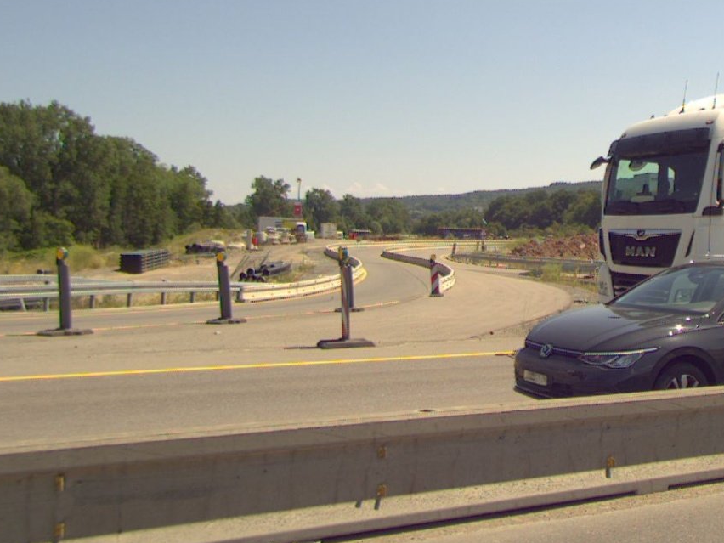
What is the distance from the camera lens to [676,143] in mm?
10965

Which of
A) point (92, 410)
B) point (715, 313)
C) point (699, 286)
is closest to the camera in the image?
point (715, 313)

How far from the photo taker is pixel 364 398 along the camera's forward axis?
326 inches

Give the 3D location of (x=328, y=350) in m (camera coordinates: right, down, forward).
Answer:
(-0.42, 1.05, 11.95)

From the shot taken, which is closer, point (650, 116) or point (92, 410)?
point (92, 410)

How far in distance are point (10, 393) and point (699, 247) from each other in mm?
7951

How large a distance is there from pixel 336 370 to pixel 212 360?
1840mm

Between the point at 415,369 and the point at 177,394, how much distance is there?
2792mm

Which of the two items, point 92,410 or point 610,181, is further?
point 610,181

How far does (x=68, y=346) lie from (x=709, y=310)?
9.19 m

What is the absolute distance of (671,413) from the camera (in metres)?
5.20

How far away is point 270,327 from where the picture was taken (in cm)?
1561

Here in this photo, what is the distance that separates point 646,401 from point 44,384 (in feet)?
21.1

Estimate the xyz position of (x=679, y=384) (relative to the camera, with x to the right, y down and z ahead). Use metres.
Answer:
(2.09, 0.73, 5.28)

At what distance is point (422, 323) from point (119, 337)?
5326mm

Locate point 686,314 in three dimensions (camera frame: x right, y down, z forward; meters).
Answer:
(2.73, 0.36, 6.73)

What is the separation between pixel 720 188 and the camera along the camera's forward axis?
1030 cm

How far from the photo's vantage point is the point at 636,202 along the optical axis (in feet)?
38.2

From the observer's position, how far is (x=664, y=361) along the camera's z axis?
6.48 m

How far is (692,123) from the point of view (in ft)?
35.5

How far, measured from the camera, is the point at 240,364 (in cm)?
1048

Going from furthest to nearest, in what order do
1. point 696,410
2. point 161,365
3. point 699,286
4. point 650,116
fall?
1. point 650,116
2. point 161,365
3. point 699,286
4. point 696,410

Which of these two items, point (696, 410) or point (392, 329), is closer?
point (696, 410)
